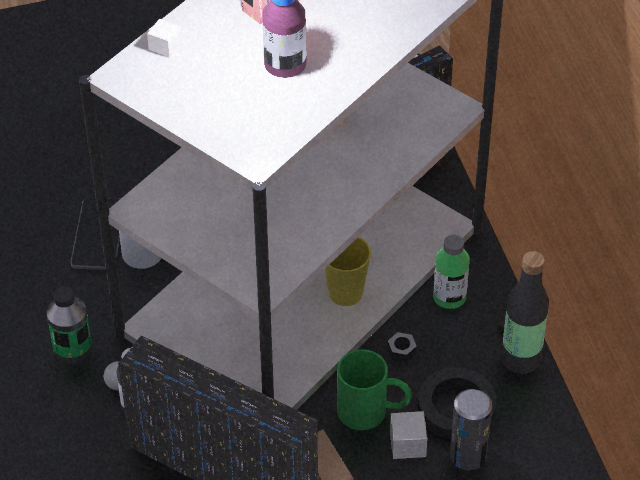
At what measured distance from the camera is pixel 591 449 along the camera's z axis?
2.72m

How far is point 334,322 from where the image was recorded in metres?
2.85

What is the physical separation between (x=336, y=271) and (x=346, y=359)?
0.15 m

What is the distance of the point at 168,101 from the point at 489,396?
27.13 inches

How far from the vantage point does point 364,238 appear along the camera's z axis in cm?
296.1

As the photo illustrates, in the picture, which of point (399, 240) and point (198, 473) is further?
point (399, 240)

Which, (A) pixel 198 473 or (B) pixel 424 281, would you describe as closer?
(A) pixel 198 473

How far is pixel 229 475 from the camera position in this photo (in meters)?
2.62

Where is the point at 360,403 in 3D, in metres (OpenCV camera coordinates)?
(0.058, 0.235, 2.693)

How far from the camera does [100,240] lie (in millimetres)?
2973

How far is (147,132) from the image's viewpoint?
3138mm

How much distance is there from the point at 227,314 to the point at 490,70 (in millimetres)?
549

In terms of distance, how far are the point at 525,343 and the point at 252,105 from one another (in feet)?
2.00

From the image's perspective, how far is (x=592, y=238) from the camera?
3159 mm

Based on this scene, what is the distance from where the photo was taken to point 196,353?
9.234 ft

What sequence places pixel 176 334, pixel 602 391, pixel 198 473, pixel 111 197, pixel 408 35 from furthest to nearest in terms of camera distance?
1. pixel 602 391
2. pixel 111 197
3. pixel 176 334
4. pixel 198 473
5. pixel 408 35

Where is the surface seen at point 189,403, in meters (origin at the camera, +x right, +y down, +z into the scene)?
(-0.177, 0.222, 2.542)
